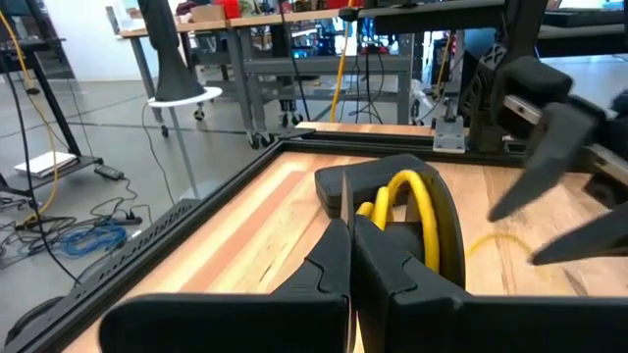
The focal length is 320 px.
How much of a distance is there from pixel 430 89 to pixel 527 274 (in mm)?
3389

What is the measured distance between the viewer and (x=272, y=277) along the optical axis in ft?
1.093

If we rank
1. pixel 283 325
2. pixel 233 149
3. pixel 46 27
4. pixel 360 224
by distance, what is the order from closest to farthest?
pixel 283 325 < pixel 360 224 < pixel 46 27 < pixel 233 149

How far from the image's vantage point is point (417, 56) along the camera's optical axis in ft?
6.767

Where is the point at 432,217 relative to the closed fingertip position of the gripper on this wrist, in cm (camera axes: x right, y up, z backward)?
(3.0, 0.6, -0.1)

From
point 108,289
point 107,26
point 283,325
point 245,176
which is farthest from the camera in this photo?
point 107,26

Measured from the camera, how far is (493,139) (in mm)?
503

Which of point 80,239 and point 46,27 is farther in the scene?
point 46,27

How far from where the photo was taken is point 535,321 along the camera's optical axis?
0.034 m

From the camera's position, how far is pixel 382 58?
6.374ft

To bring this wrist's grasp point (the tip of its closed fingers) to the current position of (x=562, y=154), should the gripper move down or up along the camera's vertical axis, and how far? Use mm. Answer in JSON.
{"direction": "up", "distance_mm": 34}

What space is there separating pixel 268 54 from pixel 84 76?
13.402 ft

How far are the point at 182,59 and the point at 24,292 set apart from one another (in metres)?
1.299

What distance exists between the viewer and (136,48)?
111.84 inches

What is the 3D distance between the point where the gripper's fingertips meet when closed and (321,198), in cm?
32.9

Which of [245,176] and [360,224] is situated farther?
[245,176]

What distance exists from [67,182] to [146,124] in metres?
1.299

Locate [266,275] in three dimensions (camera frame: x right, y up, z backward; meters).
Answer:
(-0.053, -0.101, -0.337)

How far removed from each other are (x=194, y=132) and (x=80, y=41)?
10.484ft

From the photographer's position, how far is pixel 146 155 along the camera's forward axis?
273.2cm

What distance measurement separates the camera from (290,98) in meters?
2.689

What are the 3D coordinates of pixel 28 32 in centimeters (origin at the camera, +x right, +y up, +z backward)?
(-177.6, 90.7, -194.4)

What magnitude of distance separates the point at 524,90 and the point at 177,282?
14.35 inches

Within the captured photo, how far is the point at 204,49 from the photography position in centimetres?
340.2

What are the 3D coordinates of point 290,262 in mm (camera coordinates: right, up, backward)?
(-28, -91, -351)

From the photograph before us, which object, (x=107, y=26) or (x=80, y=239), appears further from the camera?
(x=107, y=26)

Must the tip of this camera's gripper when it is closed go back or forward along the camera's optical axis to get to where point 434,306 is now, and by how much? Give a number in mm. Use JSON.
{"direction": "back", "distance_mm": 66}
